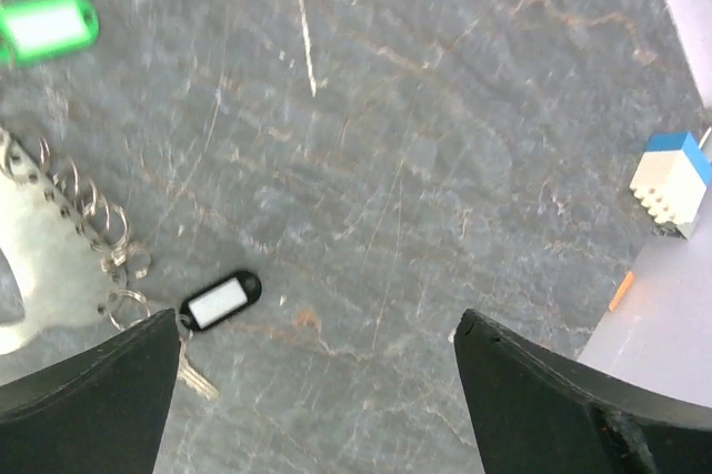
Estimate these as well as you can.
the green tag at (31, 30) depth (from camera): 8.2 inches
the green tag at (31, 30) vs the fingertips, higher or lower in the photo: Higher
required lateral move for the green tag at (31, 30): Left
